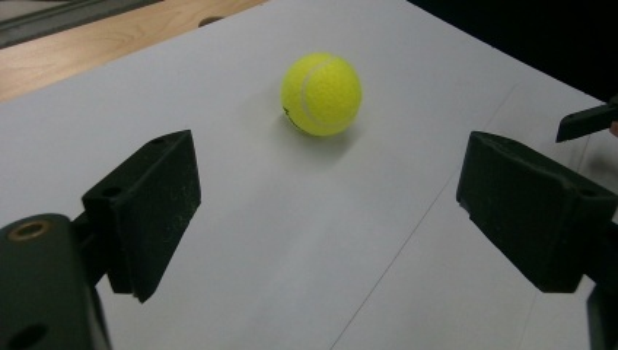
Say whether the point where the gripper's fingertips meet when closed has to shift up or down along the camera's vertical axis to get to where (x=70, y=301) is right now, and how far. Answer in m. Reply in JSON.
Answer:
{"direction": "down", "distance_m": 0.024}

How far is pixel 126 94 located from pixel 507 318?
34.2cm

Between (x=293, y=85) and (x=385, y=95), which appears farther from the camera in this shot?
(x=385, y=95)

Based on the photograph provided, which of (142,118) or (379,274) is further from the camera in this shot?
(142,118)

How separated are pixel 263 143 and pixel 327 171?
5.8 cm

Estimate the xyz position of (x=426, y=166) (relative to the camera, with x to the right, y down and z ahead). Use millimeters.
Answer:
(104, -7, 280)

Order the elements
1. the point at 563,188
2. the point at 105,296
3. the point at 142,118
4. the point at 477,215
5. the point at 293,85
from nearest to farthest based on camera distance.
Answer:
the point at 563,188, the point at 477,215, the point at 105,296, the point at 293,85, the point at 142,118

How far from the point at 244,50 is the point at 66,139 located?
18.5cm

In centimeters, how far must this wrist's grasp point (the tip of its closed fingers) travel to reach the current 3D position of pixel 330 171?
15.0

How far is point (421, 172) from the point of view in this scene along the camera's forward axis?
0.275 meters

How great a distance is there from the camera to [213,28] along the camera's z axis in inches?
13.91

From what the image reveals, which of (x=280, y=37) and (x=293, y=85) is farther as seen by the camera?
(x=280, y=37)

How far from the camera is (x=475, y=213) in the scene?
3.58 inches

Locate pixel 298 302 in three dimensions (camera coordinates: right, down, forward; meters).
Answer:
(-0.007, 0.078, 0.193)

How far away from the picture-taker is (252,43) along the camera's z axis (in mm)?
348

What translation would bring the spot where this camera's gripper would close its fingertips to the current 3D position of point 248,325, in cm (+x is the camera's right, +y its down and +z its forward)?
(-3.9, 9.1, 7.3)

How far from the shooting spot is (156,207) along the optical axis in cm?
7.6

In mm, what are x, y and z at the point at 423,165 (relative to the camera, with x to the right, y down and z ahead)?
(101, -9, 280)

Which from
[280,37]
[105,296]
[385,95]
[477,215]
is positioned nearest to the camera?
[477,215]

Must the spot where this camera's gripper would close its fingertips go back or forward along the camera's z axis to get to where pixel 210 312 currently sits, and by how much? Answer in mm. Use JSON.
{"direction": "forward", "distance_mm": 74}

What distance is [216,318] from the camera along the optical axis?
0.592 ft

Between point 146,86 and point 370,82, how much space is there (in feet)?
0.723

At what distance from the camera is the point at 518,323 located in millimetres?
210

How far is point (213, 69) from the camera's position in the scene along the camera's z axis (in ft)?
1.017

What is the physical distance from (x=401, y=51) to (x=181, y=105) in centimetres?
26.7

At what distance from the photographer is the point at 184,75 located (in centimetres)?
29.9

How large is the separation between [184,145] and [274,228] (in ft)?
0.451
